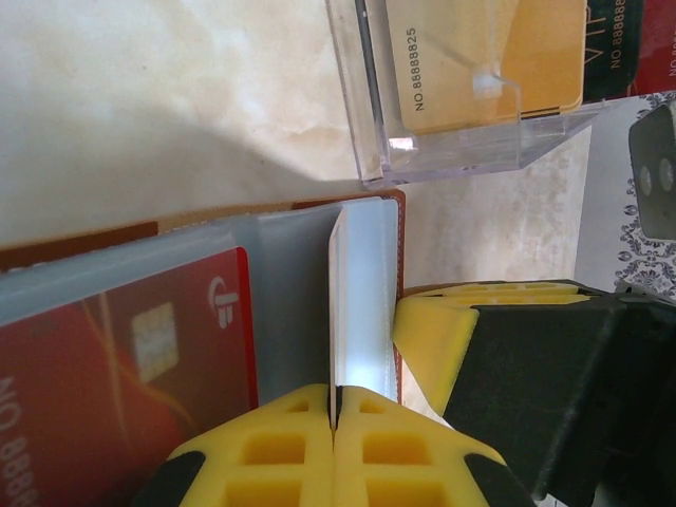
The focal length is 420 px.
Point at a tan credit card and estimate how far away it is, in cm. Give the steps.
Pixel: (480, 62)
Opposite edges: (395, 67), (583, 67)
Apparent span = 583 - 395 = 188 px
Physical span ≈ 5.5 cm
Depth = focal length * physical span / apparent span = 420 * 5.5 / 188 = 12.3 cm
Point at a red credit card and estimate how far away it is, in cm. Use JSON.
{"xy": [113, 375], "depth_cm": 6.7}
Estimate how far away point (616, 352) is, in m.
0.11
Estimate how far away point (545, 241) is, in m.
0.36
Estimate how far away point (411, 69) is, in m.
0.13
